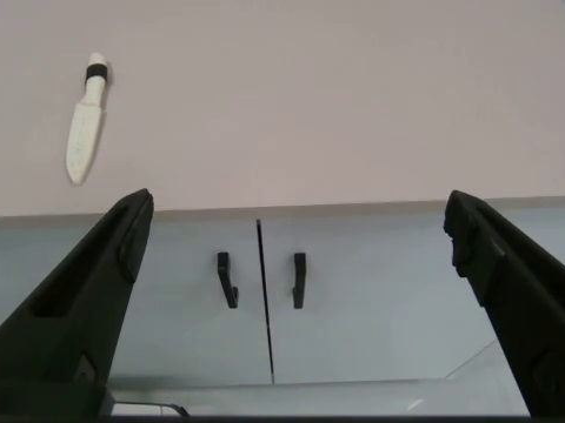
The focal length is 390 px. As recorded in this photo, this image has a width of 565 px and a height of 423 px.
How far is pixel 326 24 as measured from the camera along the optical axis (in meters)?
0.482

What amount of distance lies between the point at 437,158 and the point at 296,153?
0.124m

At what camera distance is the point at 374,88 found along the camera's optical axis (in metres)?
0.401

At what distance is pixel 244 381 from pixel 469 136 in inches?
24.66

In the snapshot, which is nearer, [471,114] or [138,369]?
[471,114]

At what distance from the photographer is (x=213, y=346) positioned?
595 millimetres

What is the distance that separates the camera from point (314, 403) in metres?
0.807

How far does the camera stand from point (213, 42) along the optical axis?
459 mm

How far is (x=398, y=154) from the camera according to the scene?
34.4 cm

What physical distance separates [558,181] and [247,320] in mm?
380

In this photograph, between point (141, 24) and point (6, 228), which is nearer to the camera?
point (6, 228)

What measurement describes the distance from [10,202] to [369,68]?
37.3 cm

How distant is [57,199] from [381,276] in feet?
1.076

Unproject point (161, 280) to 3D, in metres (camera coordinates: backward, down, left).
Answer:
(-0.426, 0.077, 0.134)

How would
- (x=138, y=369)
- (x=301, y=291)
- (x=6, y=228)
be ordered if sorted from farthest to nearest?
(x=138, y=369) → (x=301, y=291) → (x=6, y=228)

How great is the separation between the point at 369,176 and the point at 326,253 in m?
0.096

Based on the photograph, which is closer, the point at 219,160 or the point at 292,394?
the point at 219,160

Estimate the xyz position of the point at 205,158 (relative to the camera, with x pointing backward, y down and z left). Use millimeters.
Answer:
(-344, -48, 69)

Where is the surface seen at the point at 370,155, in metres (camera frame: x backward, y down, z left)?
(-0.343, -0.050, -0.078)

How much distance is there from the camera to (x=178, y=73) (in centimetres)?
42.3

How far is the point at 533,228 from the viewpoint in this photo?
348mm

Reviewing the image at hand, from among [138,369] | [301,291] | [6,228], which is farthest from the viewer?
[138,369]

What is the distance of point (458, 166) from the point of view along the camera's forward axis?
33.5 centimetres
